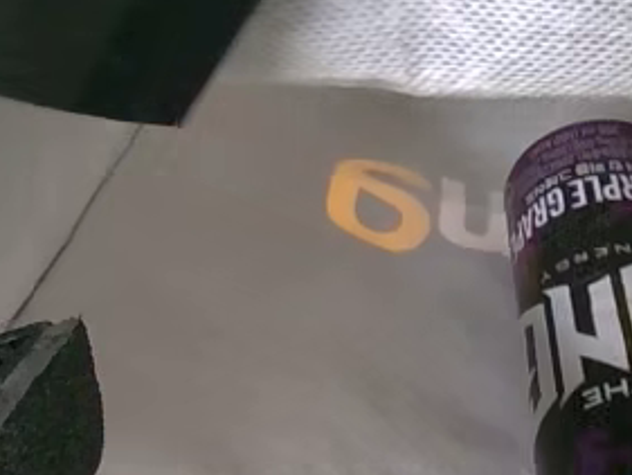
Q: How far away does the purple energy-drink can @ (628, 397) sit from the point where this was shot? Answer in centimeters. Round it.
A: 19 cm
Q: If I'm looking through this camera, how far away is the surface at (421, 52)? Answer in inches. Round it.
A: 5 in
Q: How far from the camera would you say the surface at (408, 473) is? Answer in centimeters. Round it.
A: 22 cm
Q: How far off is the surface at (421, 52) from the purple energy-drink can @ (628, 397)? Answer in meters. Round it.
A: 0.11 m
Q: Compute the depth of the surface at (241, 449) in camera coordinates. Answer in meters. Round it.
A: 0.21 m
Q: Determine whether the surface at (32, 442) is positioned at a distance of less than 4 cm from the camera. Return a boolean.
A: false
